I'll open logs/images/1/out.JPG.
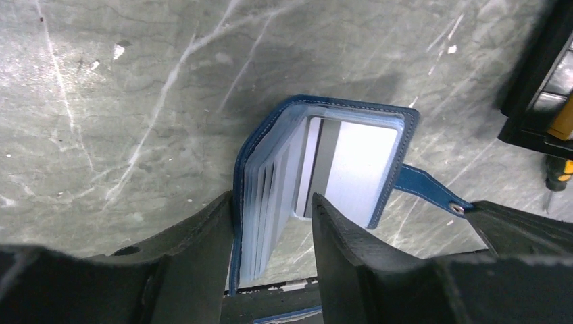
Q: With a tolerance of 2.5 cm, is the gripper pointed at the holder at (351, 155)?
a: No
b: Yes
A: a: No
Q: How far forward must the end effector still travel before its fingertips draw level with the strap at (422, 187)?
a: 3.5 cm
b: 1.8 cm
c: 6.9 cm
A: a: 3.5 cm
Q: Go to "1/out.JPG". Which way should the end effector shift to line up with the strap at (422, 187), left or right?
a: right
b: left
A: a: right
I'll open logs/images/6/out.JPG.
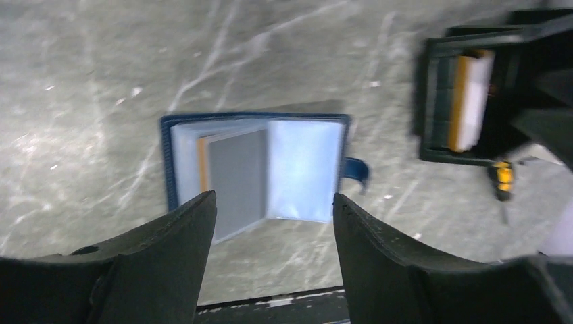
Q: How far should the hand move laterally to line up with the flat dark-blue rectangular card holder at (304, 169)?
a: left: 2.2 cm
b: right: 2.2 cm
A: b: right: 2.2 cm
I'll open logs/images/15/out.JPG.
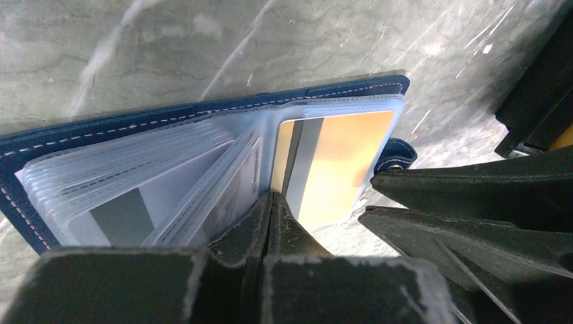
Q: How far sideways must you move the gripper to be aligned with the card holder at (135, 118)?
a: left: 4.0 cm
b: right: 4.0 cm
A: a: left: 4.0 cm
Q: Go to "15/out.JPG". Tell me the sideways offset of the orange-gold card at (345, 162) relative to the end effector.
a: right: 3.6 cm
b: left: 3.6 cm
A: a: right: 3.6 cm
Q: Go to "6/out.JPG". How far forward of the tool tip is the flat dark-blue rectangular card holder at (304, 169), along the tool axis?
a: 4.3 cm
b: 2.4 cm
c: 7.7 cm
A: c: 7.7 cm
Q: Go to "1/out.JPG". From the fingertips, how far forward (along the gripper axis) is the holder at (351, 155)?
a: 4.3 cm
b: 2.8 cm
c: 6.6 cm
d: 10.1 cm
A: a: 4.3 cm
